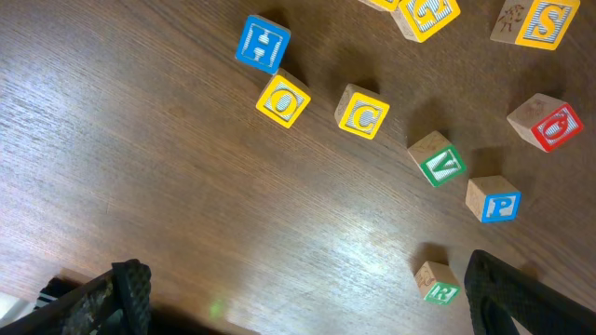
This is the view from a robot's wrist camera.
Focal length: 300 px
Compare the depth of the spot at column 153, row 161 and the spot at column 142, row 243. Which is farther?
The spot at column 142, row 243 is further.

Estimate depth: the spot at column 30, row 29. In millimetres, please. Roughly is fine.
Somewhere near 226 mm.

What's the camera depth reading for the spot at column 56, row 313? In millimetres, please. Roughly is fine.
About 62 mm from the camera.

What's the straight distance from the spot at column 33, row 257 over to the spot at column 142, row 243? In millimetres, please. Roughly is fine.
Best guess: 130 mm.

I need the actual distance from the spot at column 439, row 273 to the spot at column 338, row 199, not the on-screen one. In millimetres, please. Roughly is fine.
The distance is about 143 mm.

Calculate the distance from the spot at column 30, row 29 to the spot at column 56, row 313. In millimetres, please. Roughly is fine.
roughly 261 mm

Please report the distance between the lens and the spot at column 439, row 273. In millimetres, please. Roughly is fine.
It's 326 mm away.

